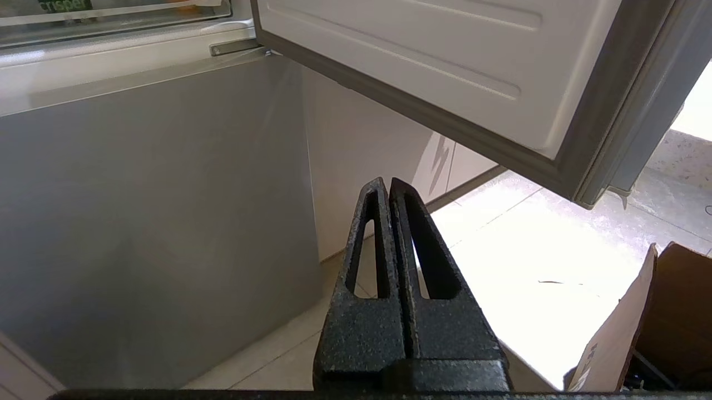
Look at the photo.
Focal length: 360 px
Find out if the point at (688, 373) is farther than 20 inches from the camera Yep.
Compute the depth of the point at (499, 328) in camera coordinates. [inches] Depth: 38.3 inches.
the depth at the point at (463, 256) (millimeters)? That's 1201 millimeters.
